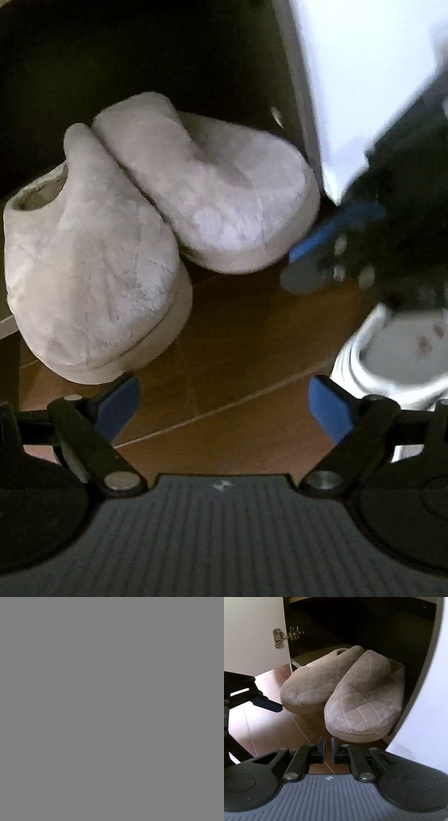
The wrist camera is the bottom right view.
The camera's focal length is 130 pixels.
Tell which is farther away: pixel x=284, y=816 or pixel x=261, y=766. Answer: pixel x=261, y=766
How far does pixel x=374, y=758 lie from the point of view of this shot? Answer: 7.8 cm
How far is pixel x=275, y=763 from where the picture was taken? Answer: 6.5 cm
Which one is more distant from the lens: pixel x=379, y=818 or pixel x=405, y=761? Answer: pixel x=405, y=761
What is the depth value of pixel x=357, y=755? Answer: 8.3 cm
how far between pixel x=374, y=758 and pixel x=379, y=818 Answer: 4.8 cm
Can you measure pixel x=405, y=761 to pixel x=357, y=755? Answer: 3.3 cm
